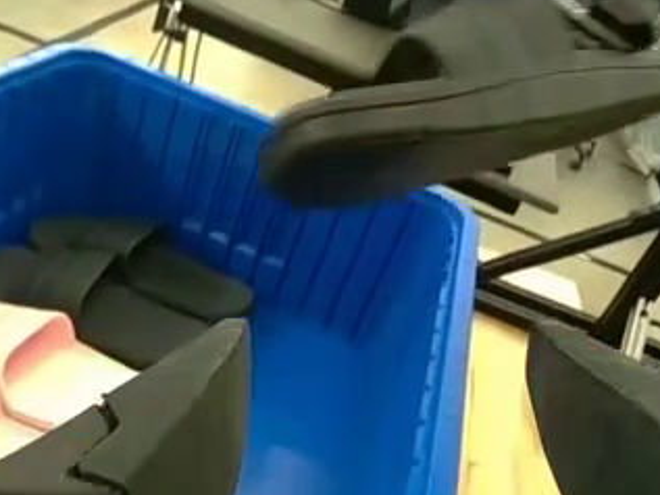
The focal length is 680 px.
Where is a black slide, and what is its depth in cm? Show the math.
Position in the image: (165, 275)
Edges: (53, 218), (251, 306)
Size in pixels = sqrt((251 - 53)^2 + (306 - 218)^2) = 217 px
True size: about 22.0 cm
Distance from the camera = focal length * true size / size in pixels = 680 * 22.0 / 217 = 68.9 cm
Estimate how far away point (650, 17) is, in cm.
30.7
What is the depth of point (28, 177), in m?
0.64
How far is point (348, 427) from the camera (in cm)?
58.4
